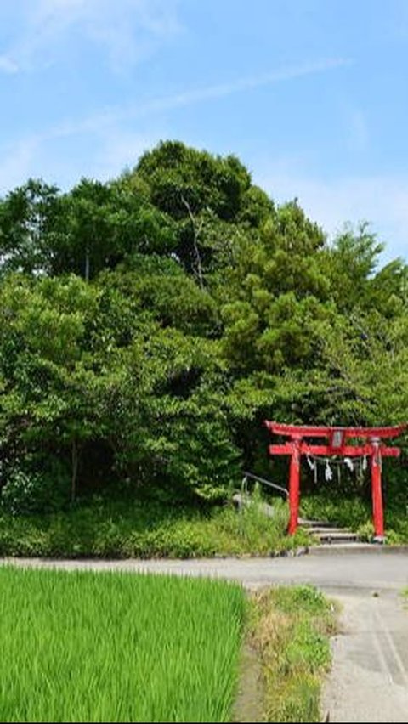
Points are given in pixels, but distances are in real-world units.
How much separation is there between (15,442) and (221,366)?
14.5 ft

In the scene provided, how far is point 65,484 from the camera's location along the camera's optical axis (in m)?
13.6

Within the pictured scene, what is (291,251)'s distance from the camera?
643 inches

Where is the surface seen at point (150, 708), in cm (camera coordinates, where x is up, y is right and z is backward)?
(-164, -26, -345)

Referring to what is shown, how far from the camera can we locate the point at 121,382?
40.2ft

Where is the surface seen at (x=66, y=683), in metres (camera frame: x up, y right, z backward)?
(-1.71, -0.73, -3.87)

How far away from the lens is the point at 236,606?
20.3 feet

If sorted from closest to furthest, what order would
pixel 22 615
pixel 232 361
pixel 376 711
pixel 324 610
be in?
pixel 376 711, pixel 22 615, pixel 324 610, pixel 232 361

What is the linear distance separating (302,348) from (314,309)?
3.29 ft

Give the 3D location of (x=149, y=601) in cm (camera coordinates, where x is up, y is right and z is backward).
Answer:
(-201, -46, -611)

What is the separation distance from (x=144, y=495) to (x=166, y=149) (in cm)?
1152

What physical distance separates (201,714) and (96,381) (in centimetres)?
893

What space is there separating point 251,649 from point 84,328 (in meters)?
9.14

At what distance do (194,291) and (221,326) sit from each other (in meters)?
1.06

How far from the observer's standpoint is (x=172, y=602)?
6039 mm

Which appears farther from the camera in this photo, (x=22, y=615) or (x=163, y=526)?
(x=163, y=526)

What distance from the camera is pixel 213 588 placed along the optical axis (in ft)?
21.6

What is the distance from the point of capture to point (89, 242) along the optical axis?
17906 mm

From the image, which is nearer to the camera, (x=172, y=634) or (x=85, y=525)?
(x=172, y=634)

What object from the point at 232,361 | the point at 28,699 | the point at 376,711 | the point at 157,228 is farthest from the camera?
the point at 157,228

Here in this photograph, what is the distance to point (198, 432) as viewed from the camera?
1342 centimetres

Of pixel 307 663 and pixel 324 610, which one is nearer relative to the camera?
pixel 307 663

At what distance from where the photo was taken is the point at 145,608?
584 centimetres
